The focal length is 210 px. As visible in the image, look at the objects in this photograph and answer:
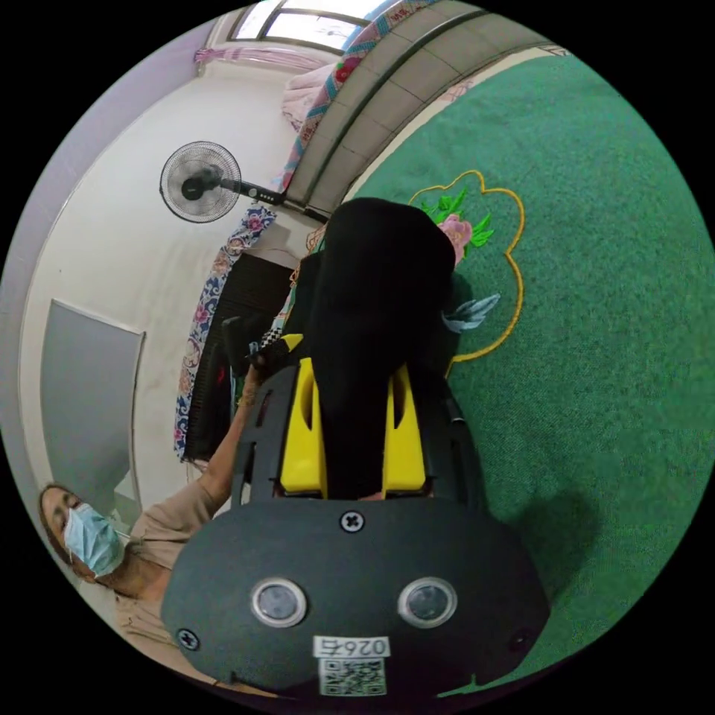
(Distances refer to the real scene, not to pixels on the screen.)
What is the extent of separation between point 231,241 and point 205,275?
346 mm

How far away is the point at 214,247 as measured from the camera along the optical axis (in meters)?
1.339

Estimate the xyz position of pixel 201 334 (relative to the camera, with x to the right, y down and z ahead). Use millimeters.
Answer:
(-1191, -219, 1310)

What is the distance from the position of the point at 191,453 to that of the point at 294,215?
229.3 cm

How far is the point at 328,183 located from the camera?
3.985ft

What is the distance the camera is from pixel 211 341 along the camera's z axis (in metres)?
1.344

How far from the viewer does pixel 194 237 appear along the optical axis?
1.233 m

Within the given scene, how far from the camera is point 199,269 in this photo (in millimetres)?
1322

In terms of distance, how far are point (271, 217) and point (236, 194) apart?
49.3cm

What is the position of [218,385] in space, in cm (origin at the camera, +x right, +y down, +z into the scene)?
(-62.9, 10.0, 81.1)

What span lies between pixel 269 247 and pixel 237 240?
270mm

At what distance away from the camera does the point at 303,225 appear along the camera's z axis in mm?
1639

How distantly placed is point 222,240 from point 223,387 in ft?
4.468

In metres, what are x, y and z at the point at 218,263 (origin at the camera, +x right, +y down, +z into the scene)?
(-1.077, -0.764, 1.286)

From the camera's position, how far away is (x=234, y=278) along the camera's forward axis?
136.6 cm

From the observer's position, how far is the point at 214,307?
1.329 metres

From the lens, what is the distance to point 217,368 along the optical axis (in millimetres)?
800
